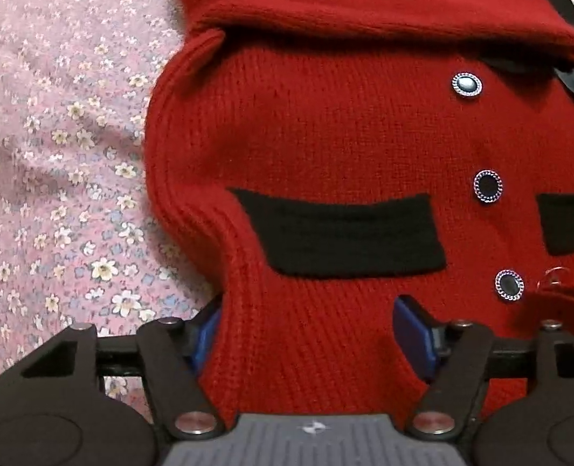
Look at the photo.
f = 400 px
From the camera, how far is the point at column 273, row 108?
Its depth is about 21.0 centimetres.
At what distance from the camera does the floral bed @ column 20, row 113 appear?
It's about 19.5 centimetres away.
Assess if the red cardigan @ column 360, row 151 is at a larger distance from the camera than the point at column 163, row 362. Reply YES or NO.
YES
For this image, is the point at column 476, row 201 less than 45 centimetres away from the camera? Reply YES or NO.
YES
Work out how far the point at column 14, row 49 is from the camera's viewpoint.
About 23.2 centimetres from the camera.
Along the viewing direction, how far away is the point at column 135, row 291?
The depth is 16.3 centimetres.
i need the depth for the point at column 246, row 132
Depth: 20.1 centimetres.
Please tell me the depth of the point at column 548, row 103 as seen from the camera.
About 25.6 centimetres from the camera.
